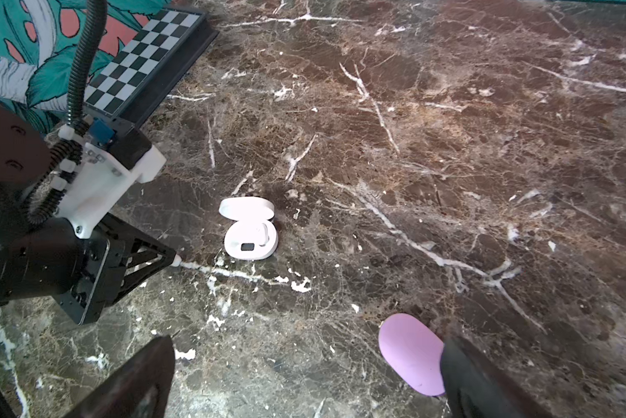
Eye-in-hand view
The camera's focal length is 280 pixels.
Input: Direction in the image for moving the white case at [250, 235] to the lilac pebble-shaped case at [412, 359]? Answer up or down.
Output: Down
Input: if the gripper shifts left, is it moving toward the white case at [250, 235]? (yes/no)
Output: Yes
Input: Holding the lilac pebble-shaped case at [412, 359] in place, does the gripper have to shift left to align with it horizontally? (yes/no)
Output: No
